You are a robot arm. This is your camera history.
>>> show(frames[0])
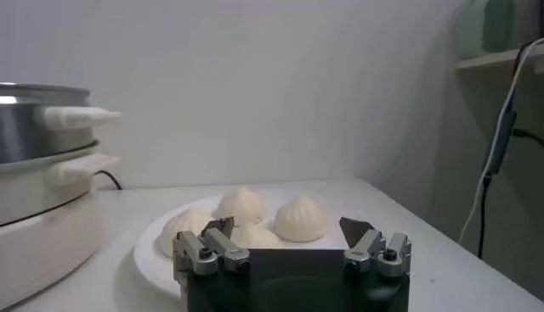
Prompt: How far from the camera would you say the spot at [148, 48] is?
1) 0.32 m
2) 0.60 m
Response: 2

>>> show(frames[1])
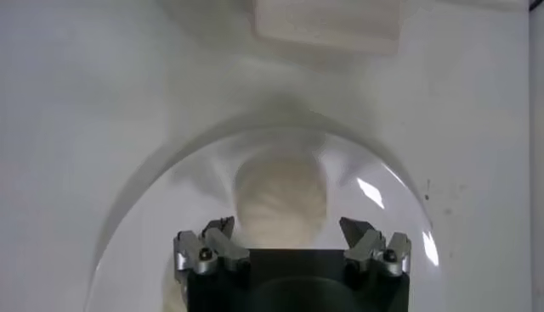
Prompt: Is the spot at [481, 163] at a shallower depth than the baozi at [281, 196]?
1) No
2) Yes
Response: 1

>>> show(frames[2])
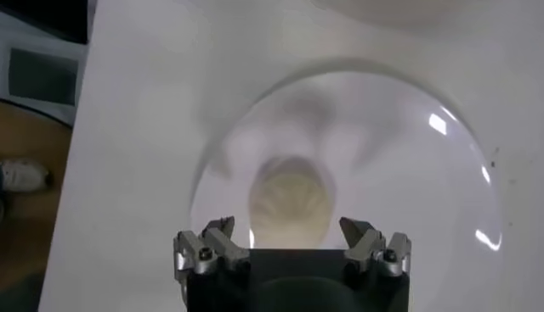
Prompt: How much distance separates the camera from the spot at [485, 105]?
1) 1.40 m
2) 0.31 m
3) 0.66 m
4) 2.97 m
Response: 2

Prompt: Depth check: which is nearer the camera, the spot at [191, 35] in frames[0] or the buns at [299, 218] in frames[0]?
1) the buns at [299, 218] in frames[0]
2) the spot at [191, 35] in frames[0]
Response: 1

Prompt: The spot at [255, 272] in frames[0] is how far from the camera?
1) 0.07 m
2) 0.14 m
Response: 2

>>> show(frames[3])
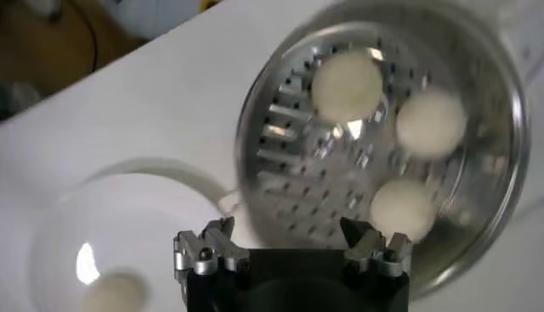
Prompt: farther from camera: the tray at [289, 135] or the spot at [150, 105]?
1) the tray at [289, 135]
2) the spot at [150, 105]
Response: 2

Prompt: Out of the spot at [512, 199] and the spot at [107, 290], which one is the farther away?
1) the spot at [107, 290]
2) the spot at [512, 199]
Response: 1

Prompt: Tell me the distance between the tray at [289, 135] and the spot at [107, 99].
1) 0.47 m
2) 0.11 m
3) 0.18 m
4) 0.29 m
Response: 4

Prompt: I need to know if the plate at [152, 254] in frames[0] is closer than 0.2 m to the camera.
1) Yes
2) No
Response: 2

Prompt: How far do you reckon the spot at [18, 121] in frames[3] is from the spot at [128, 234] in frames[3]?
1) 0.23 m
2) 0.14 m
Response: 1

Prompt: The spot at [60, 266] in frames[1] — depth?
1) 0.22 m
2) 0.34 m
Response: 1

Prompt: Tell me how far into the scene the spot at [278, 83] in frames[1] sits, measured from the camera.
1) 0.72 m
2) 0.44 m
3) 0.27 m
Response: 3

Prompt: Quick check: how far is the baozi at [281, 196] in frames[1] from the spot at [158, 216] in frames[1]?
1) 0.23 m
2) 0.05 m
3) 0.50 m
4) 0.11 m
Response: 4

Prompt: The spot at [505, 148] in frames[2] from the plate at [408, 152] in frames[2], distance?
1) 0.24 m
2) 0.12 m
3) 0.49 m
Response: 2

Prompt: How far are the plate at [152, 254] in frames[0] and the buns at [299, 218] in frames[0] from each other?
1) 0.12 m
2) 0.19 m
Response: 2

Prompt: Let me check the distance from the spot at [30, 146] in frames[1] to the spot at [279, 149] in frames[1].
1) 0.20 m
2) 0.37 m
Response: 1

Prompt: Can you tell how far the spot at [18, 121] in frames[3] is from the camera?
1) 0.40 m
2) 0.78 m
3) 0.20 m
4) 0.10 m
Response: 1

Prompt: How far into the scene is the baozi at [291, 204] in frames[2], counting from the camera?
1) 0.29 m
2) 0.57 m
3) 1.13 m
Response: 1

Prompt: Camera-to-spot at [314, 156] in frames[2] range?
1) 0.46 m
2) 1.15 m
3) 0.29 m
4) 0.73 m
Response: 3

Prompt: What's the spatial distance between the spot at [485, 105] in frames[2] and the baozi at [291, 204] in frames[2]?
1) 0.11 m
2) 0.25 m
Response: 2

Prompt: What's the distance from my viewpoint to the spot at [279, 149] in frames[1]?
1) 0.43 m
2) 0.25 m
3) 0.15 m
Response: 2

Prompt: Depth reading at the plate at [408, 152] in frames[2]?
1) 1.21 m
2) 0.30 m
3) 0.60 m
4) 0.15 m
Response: 2

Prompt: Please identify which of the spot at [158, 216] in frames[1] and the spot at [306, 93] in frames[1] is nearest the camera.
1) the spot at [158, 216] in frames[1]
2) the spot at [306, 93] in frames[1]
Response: 1

